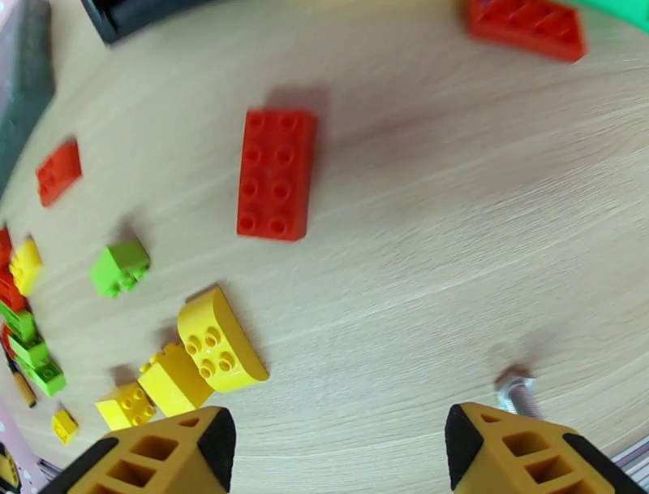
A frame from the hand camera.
**Seen from the camera, which is farther off, the spot at (155,138) or the spot at (543,80)? Tell me briefly.**
The spot at (155,138) is further away.

**Kindly provide the distance between the spot at (397,142) and the spot at (313,462). Tell me briefly.**
Roughly 8.4 in.

**Let me know the depth of the spot at (176,242). Tell me briefly.**
Maybe 7.7 in.

**how far away is the spot at (397,142) from the camera in this shot
Tell me briefly.**
Maybe 6.4 in.

**distance from the spot at (515,244) to the spot at (522,184)? Tell me briefly.**
It's about 1.2 in.

